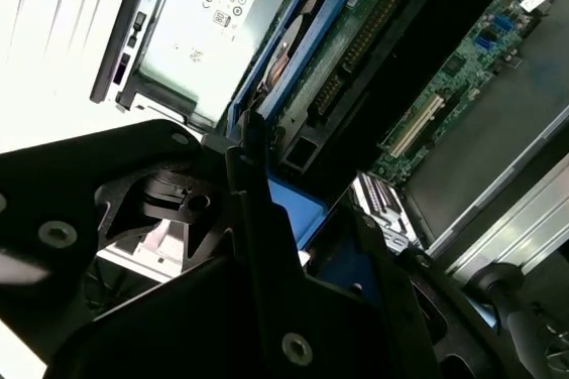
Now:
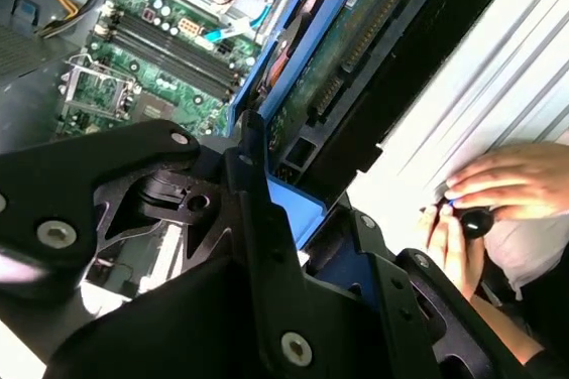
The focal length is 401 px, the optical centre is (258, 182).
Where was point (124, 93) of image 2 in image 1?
hidden
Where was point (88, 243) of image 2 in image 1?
on the gripper
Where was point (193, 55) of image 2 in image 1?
out of view
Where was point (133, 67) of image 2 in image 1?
out of view
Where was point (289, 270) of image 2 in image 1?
on the gripper
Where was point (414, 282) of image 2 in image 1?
on the gripper
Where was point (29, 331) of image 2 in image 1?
on the gripper
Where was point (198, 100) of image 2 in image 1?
hidden
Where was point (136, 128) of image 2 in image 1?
on the gripper
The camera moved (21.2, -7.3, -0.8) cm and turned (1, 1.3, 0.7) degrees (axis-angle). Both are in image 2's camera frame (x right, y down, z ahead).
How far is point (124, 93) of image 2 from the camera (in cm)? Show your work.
Match in image 1: hidden, so can't triangulate
Depth ≈ 43.4 cm
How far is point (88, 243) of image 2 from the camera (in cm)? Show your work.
Match in image 1: it moves with the camera, so can't triangulate
Depth ≈ 6.9 cm
